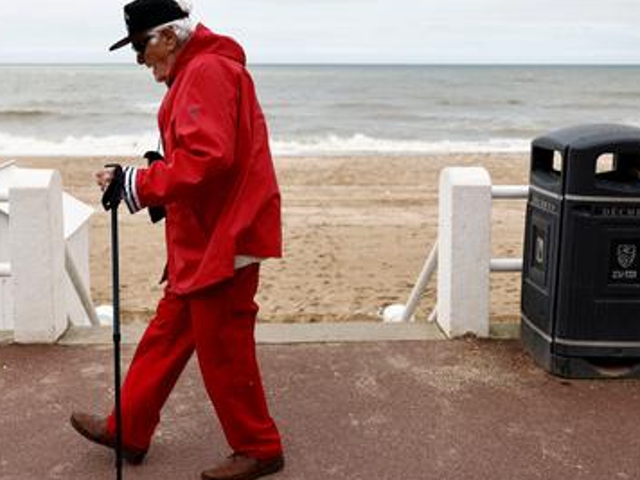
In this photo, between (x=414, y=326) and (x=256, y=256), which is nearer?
(x=256, y=256)

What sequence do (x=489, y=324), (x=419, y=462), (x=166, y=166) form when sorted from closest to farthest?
1. (x=166, y=166)
2. (x=419, y=462)
3. (x=489, y=324)

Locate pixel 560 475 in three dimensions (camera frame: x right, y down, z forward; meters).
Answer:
(0.99, 0.97, 3.73)

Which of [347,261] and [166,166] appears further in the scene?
[347,261]

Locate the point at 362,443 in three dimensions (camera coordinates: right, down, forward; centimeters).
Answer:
(19, 91, 401)

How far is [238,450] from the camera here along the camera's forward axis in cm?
367

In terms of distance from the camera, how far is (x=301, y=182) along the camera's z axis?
21156 millimetres

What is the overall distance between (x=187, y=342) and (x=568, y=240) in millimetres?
2067

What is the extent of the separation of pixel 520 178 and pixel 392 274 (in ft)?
30.8

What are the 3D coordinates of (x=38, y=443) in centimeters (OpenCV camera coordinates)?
(-127, 91, 396)

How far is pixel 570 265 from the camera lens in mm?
4576

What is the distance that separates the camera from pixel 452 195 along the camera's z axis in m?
5.12

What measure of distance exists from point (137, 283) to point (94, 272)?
3.05 feet

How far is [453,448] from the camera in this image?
395cm

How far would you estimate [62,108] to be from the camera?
154ft

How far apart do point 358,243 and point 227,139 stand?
1144 cm

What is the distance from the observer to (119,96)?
5840cm

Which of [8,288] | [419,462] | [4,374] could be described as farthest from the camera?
[8,288]

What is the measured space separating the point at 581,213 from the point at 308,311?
6577 millimetres

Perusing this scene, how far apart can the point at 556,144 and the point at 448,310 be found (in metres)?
1.22

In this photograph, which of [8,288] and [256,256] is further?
[8,288]

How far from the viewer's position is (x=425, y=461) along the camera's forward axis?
384cm

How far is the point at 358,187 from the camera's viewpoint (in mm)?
20378
